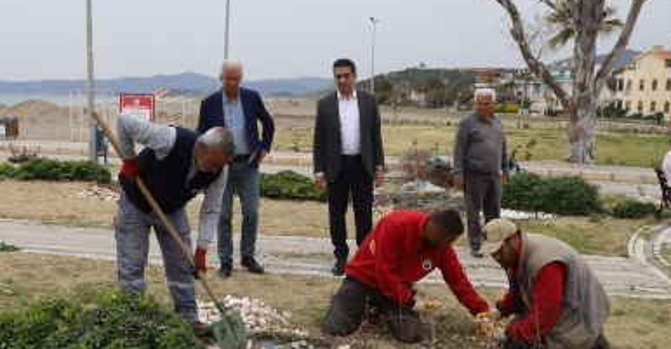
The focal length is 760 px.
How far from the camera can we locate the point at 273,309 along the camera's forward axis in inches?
232

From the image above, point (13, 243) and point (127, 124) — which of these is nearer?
point (127, 124)

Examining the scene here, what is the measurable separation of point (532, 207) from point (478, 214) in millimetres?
3386

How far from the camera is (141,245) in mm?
5071

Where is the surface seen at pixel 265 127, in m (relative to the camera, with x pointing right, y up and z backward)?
(-0.66, 0.44, -7.10)

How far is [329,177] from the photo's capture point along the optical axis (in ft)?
22.8

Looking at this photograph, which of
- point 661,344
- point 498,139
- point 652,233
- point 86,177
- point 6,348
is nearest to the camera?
point 6,348

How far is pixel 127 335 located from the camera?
394 centimetres

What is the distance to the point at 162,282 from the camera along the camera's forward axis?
6652 millimetres

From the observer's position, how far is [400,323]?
5.24 meters

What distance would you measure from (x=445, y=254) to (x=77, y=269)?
142 inches

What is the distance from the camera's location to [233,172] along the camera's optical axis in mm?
6880

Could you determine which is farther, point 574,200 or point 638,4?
point 638,4

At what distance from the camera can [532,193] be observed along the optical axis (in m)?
11.3

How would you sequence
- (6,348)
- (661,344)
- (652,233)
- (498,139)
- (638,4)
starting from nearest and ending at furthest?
(6,348), (661,344), (498,139), (652,233), (638,4)

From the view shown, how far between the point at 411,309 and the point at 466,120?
115 inches

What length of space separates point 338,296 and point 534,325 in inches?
54.2

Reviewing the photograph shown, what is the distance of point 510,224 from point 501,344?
91 centimetres

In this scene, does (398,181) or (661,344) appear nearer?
(661,344)

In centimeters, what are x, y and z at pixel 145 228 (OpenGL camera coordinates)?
(-128, -36, -507)

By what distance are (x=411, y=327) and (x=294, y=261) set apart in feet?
9.01

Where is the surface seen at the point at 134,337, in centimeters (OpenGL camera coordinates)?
(-106, -86, -394)

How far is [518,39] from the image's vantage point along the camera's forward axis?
19816 mm
